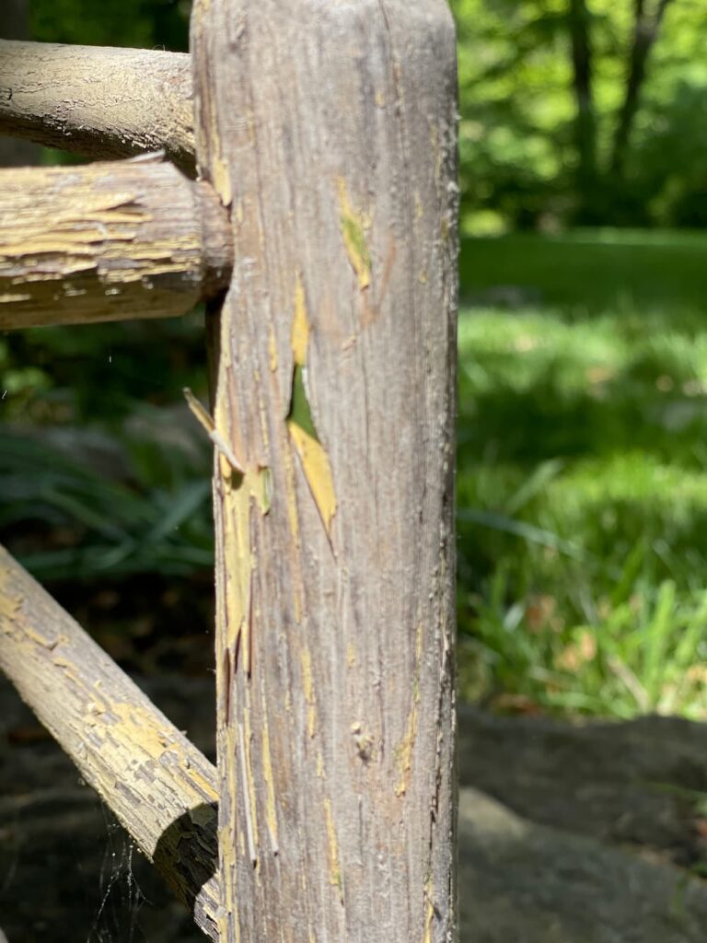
At what distance from the camera does the spot at pixel <238, 760> appear? 0.685 m
how far away is the yellow paint flake located at <307, 422> from the camera in this shot 0.643 m
How far from the camera would you say the spot at pixel <276, 52> is? 0.623 m
